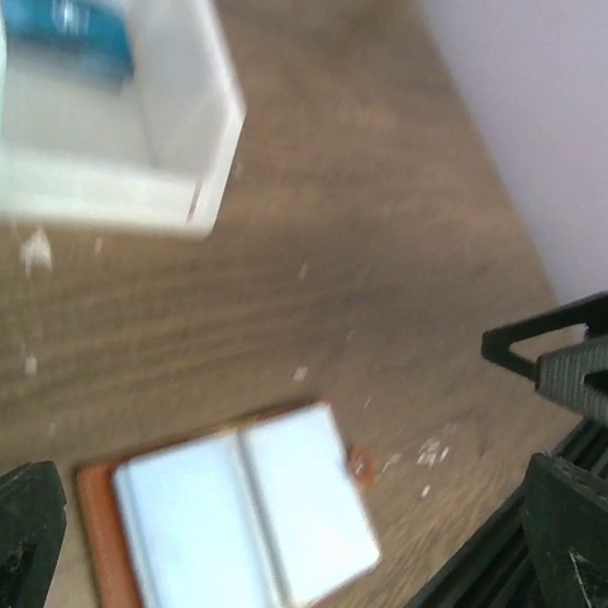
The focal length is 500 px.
(1) Side offset from my fingertips to the blue credit card located at (x=76, y=32)?
Solution: left: 12.6cm
(2) Side offset from my fingertips to the white bin located at (x=184, y=114)?
Solution: left: 6.2cm
(3) Looking down the gripper's axis, how far ahead of the tips is the blue credit card located at (x=76, y=32)?
Solution: approximately 25.8cm
(4) Report the white bin located at (x=184, y=114)'s offset above or below the gripper's aim line in the gripper's own frame.
Solution: up: 5.3cm
(5) gripper pushed 10cm where it points... still short of the white bin located at (x=184, y=114)? Write 1 for yes and 0 for no.
Solution: 1
